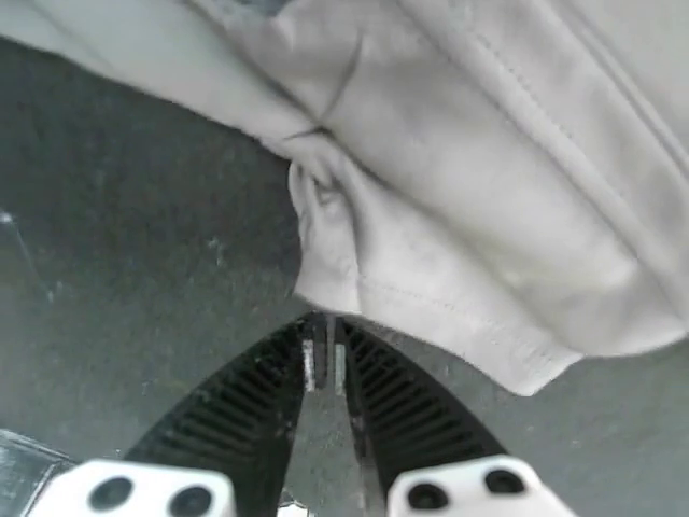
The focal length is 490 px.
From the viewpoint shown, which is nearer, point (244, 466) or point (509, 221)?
point (244, 466)

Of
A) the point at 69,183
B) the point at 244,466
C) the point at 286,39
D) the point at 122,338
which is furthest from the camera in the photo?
the point at 122,338

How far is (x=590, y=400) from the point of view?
0.641 feet

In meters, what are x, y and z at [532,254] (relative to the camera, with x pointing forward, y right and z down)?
(0.140, 0.055, 0.001)

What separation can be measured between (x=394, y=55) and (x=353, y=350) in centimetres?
7.5

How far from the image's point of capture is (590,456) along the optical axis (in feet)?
0.716

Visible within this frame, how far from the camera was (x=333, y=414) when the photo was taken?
8.53 inches

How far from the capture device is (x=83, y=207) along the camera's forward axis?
16.4 centimetres

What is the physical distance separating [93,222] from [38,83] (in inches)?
1.85

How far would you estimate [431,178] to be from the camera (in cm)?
13.0

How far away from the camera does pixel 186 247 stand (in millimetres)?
169

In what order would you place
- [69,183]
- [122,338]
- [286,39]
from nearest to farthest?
1. [286,39]
2. [69,183]
3. [122,338]

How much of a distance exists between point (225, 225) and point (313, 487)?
164 millimetres

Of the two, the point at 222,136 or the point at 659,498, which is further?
the point at 659,498

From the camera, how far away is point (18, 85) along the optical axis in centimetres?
14.1

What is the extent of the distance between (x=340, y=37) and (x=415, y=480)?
0.101m

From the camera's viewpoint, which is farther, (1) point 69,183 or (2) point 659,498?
(2) point 659,498

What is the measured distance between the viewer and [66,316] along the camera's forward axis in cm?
19.7

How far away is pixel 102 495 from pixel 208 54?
0.339 ft

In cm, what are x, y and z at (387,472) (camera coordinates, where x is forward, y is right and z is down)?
(8.1, 0.8, 3.7)

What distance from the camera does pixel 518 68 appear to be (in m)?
0.121

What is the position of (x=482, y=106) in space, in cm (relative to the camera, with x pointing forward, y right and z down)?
(12.7, 3.7, -3.8)

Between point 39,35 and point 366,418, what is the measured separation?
0.128 m
